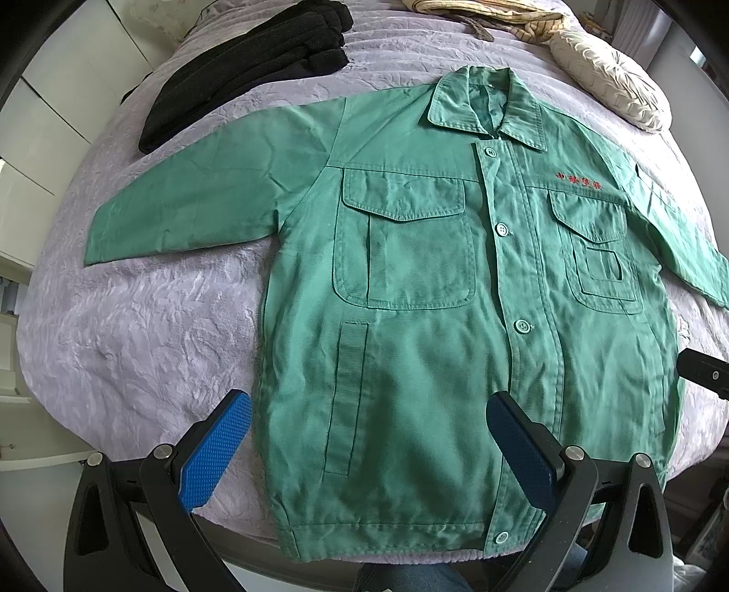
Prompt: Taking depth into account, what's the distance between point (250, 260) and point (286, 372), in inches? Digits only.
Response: 5.1

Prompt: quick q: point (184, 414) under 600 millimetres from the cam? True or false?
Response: True.

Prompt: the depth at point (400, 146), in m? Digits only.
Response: 0.278

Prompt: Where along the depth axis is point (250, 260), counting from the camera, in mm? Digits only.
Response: 279

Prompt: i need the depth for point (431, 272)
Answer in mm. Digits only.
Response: 233

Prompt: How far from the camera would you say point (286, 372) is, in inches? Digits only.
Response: 8.9

